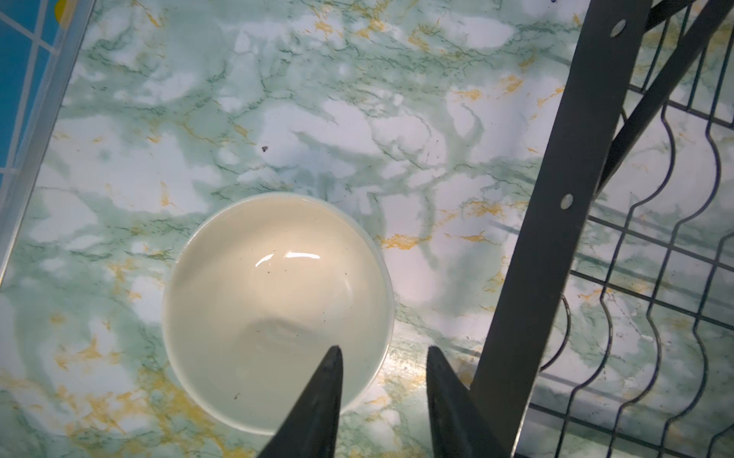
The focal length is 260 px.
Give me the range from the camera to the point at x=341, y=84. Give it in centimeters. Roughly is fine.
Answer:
It's about 19 cm away.
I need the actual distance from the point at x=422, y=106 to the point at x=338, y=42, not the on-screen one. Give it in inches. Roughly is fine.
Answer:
I get 3 in.
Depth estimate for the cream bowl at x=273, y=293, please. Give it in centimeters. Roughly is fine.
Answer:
Looks like 19 cm.
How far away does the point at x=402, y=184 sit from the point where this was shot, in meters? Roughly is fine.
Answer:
Looks like 0.19 m.
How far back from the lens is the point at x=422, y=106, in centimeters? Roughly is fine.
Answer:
Looks like 19 cm.
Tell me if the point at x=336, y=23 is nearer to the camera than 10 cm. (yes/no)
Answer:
no
